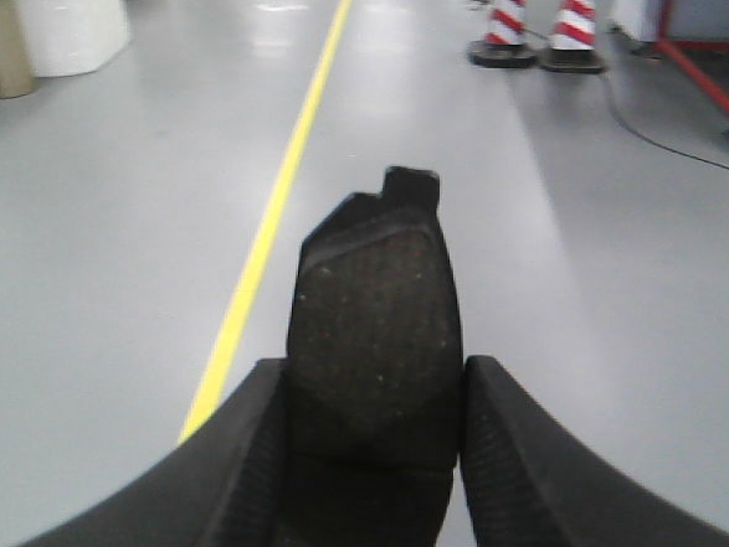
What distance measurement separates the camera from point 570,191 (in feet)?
7.483

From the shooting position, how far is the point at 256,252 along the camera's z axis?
6.364ft

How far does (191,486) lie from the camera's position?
8.4 cm

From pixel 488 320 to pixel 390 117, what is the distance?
141.3cm

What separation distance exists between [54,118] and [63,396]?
68.49 inches

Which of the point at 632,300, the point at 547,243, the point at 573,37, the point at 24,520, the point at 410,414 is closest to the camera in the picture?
the point at 410,414

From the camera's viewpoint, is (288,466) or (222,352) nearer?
(288,466)

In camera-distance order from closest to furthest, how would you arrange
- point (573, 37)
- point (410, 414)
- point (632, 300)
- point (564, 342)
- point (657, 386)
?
point (410, 414)
point (657, 386)
point (564, 342)
point (632, 300)
point (573, 37)

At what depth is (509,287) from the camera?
1.822 meters

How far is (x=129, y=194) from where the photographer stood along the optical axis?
221.5 centimetres

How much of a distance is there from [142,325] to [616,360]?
4.102ft

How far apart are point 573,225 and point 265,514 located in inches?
84.05

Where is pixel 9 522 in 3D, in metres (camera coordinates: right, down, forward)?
(-0.686, 0.482, 1.222)

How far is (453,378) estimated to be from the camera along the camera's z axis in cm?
12.1

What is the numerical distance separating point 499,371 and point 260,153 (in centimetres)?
246.6

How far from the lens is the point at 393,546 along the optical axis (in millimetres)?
121

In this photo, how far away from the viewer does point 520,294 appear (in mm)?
1796

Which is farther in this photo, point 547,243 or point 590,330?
point 547,243

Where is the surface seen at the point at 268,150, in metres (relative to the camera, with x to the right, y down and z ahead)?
(-0.393, -0.506, 2.510)

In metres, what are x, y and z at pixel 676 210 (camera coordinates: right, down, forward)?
(1.117, -0.228, 2.182)

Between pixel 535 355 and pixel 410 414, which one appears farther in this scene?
pixel 535 355

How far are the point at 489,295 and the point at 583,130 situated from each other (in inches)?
51.62

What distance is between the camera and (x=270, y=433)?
0.107m
